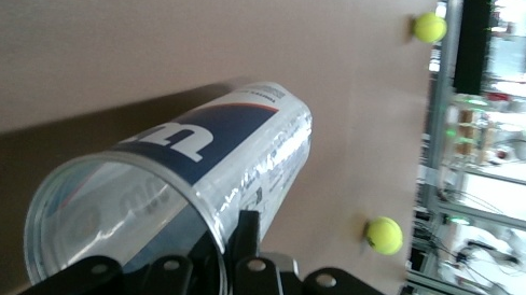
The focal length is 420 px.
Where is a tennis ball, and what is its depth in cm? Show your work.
Position in the image: (382, 234)
Edges: (372, 222), (398, 249)
Size in the image = √((398 − 372)² + (249 − 222)²) = 37 px
Real size ≈ 6.6 cm
Distance from the camera = focal length × real size / size in the image = 420 × 6.6 / 37 = 74.9 cm
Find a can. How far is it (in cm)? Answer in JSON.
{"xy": [133, 204], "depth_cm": 19.5}
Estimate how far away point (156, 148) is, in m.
0.147
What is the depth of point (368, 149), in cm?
73.0
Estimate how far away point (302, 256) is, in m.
0.514
